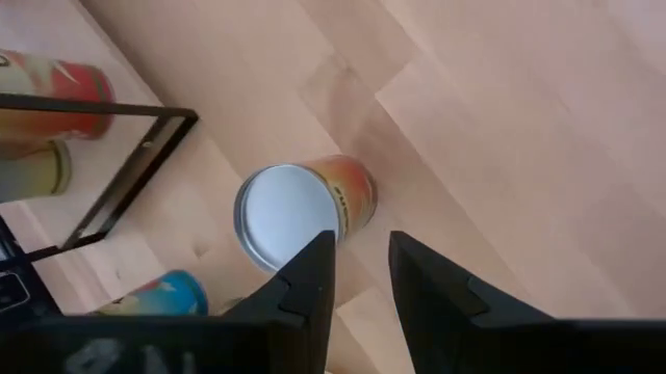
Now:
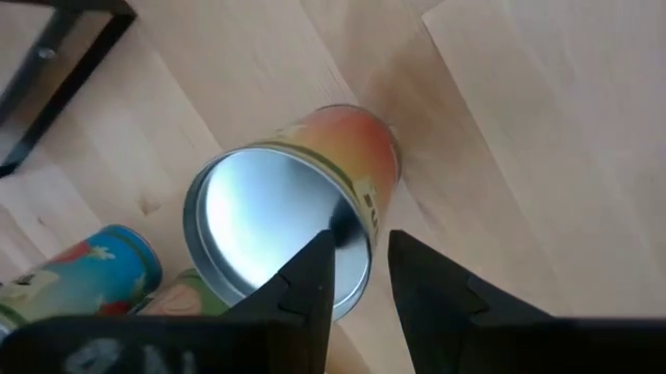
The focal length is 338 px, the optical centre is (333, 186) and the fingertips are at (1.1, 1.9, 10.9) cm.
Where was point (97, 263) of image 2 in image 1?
[163, 293]
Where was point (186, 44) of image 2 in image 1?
[231, 132]
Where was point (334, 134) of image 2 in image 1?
[328, 166]
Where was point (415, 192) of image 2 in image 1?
[393, 213]
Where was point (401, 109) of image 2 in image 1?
[372, 156]
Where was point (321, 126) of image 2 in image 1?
[319, 162]
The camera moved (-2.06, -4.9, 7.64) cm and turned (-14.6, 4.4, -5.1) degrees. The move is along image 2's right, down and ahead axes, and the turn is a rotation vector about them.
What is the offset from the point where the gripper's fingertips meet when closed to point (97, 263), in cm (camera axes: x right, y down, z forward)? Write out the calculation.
Same point in image 1: (163, 293)
Lens distortion: small
Corrected for the turn = (163, 293) rotated by (14.6, -4.4, 5.1) degrees = (132, 190)
Disparity in y = 190 − 263 = -73 px
Pixels from centre = 190 − 186 = 4 px
Depth = (focal length × move down − pixels from centre × move ahead) ÷ disparity = (338 × (-4.9) − 4 × 7.64) ÷ (-73) = (-1656.2 − 30.56) ÷ (-73) = -1686.76 ÷ (-73) = 23.1 cm
Right of the camera ≈ -16.4 cm
Down from the camera ≈ 5.4 cm
From the fingertips = (right, down, depth) − fingertips = (-16.4, 5.4, 23.1) − (1.1, 1.9, 10.9) = (-17.5, 3.5, 12.2) cm
Is that point where the fingertips would close? no
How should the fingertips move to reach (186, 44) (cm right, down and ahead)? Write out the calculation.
Same point in image 1: (231, 132)
Lens distortion: small
Corrected for the turn = (231, 132) rotated by (14.6, -4.4, 5.1) degrees = (202, 23)
Disparity in y = 23 − 44 = -21 px
Pixels from centre = 23 − 186 = -163 px
Depth = (focal length × move down − pixels from centre × move ahead) ÷ disparity = (338 × (-4.9) − (-163) × 7.64) ÷ (-21) = (-1656.2 − (-1245.32)) ÷ (-21) = -410.88 ÷ (-21) = 19.6 cm
Right of the camera ≈ -8.6 cm
Down from the camera ≈ -8.3 cm
From the fingertips = (right, down, depth) − fingertips = (-8.6, -8.3, 19.6) − (1.1, 1.9, 10.9) = (-9.7, -10.2, 8.7) cm
Is that point where the fingertips would close? no
